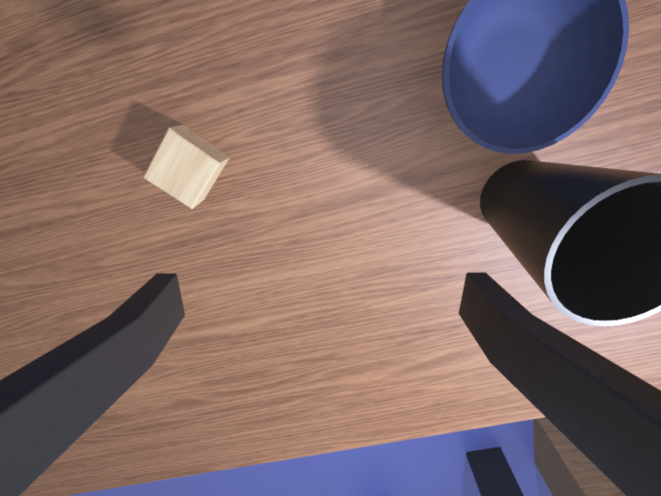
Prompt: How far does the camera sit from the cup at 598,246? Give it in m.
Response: 0.206 metres

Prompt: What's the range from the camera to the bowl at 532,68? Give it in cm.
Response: 21.4 centimetres

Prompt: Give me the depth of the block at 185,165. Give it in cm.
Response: 22.0 centimetres

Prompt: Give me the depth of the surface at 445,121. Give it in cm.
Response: 23.1 centimetres

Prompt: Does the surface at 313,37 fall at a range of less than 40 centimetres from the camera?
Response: yep

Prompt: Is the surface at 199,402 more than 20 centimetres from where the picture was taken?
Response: yep

